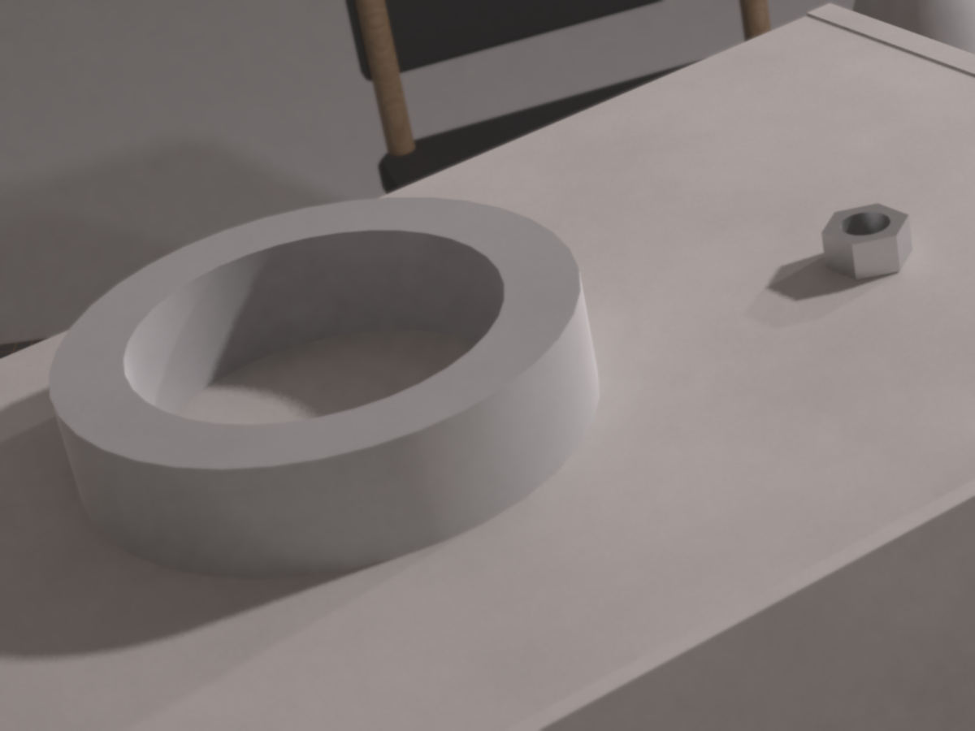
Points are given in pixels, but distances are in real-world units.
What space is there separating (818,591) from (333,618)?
85mm

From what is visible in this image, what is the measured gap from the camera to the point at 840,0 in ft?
12.499

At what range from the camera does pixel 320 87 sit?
387.4 cm

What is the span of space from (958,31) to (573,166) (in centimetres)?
47.2

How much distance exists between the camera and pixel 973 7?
102.2cm

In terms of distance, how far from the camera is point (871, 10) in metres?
1.030

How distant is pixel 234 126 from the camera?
3800 mm

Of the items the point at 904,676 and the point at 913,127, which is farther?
the point at 913,127

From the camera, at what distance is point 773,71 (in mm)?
616

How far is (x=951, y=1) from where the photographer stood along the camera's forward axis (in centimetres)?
101.7

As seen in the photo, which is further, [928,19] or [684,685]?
[928,19]

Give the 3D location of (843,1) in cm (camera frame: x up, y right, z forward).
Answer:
(55.2, 54.0, 380.5)

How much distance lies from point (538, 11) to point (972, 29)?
145.3cm

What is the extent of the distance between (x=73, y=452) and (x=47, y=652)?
0.144ft

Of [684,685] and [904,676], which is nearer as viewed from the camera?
[684,685]

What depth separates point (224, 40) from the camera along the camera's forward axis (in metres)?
4.123

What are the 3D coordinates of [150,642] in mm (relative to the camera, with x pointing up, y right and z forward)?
(-49, -60, 448)
